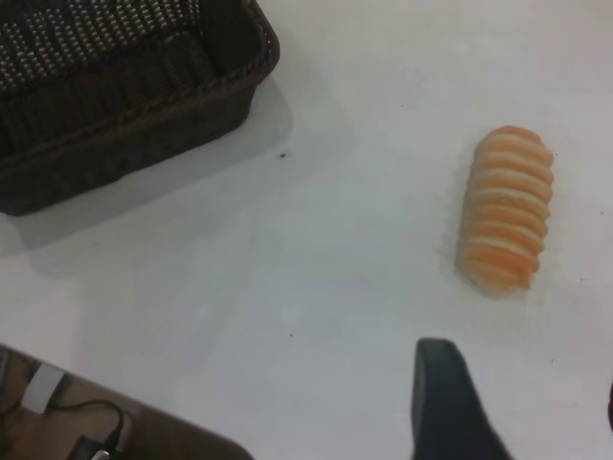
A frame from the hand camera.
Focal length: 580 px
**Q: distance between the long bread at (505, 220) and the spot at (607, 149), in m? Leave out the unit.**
0.151

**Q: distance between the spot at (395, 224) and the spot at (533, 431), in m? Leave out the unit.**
0.185

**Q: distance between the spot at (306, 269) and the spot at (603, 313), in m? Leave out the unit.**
0.227

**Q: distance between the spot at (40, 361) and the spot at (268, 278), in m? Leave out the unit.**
0.185

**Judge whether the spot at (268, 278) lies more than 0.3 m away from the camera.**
Yep

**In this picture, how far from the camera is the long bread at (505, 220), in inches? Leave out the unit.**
17.2

